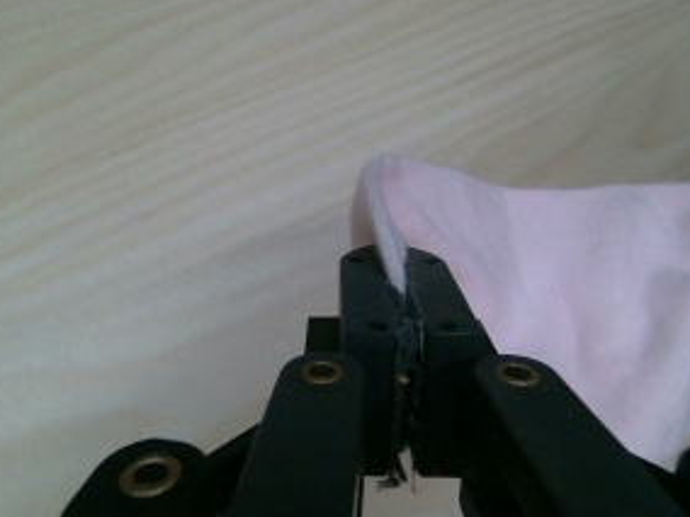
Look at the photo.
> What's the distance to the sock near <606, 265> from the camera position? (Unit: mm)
157 mm.
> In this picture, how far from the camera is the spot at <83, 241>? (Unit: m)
0.16 m.
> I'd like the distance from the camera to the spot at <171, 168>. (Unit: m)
0.17 m.
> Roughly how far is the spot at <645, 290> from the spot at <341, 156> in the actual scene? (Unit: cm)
10 cm.
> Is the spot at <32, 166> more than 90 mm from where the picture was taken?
Yes.
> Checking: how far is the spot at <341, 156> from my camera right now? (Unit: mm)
185 mm.
